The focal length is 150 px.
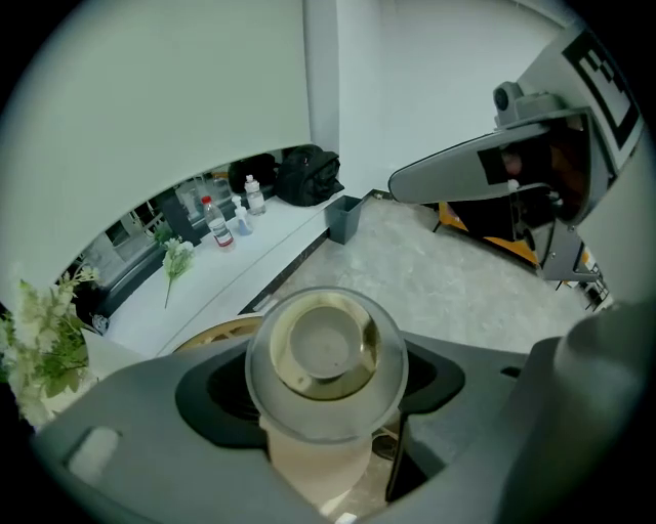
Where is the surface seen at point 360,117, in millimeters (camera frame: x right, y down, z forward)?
(253, -1095, 926)

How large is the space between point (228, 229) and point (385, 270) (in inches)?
36.07

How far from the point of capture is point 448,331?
66.3cm

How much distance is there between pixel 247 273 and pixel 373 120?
1.64 meters

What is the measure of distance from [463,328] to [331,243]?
1.05m

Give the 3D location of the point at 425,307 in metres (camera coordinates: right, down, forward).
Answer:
(0.563, 0.275, 0.779)

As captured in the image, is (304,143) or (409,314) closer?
(409,314)

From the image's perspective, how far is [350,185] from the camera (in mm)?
1223

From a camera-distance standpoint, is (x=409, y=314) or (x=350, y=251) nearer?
(x=409, y=314)

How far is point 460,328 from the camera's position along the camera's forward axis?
2.173 ft

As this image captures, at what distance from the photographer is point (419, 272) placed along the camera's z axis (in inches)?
38.07

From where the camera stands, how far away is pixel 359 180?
1351 mm

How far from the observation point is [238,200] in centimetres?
54.2

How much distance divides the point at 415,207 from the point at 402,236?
75.7cm

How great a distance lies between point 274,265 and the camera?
806mm

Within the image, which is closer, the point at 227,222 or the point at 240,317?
the point at 240,317

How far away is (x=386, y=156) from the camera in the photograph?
62.65 inches
